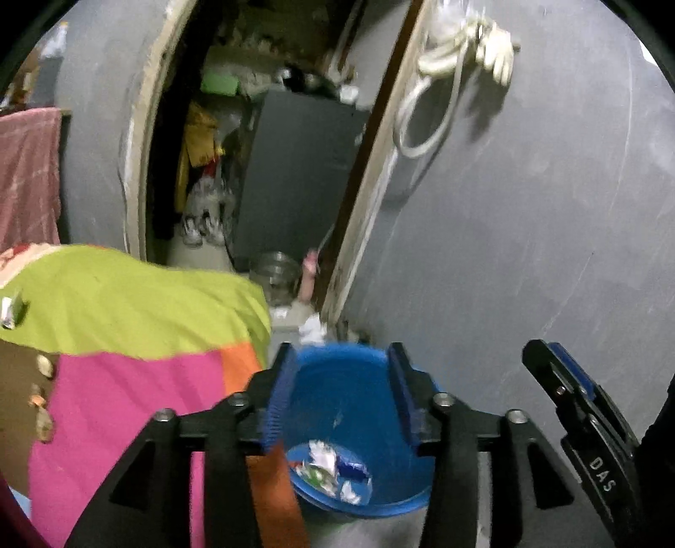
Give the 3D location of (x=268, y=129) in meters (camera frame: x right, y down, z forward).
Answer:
(-0.274, -0.598, 0.843)

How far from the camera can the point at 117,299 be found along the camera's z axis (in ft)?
0.632

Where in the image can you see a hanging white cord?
(430, 101)

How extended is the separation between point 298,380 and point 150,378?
24.5 cm

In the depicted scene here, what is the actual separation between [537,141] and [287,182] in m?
0.926

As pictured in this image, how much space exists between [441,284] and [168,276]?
66.5 centimetres

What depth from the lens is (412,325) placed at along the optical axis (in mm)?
804

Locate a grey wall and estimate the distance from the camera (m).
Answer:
[527, 232], 0.461 m

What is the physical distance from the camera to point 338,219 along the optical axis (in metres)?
0.946

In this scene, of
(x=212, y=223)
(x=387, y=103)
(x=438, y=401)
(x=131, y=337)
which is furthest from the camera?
(x=212, y=223)

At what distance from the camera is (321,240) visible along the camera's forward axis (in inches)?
48.98

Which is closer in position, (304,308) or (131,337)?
(131,337)

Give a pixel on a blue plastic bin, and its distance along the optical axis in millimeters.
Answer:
(346,392), 432 millimeters

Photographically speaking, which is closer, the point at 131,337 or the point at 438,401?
the point at 438,401

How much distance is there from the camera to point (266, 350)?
229 mm

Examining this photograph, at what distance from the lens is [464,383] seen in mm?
606

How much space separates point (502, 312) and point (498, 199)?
0.277 metres

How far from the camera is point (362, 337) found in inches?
39.03

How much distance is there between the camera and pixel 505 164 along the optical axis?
0.493 m

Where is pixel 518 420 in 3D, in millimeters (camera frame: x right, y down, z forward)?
(59, 45, 60)
